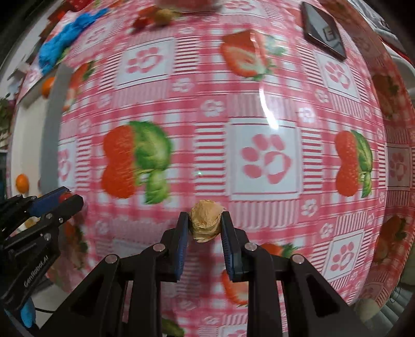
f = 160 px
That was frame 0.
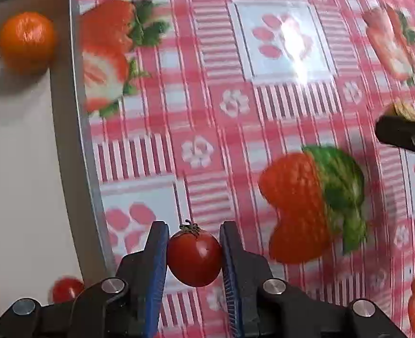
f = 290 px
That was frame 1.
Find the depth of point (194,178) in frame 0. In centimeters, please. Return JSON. {"value_cm": 14.0}
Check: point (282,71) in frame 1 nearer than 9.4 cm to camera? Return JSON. {"value": false}
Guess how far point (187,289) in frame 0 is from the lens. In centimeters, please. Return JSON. {"value_cm": 14.4}
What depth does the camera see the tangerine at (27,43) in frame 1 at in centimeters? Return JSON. {"value_cm": 13.5}
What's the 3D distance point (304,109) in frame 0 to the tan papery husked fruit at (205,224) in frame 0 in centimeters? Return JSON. {"value_cm": 14.6}
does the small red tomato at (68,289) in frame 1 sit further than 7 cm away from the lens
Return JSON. {"value": true}
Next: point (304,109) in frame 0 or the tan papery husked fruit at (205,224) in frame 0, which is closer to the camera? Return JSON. {"value": "tan papery husked fruit at (205,224) in frame 0"}
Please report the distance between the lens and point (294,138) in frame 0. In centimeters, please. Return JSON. {"value_cm": 13.1}
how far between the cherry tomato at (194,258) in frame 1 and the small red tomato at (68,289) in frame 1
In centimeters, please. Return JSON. {"value_cm": 8.7}
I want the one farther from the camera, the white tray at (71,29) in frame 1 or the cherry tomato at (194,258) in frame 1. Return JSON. {"value": "white tray"}
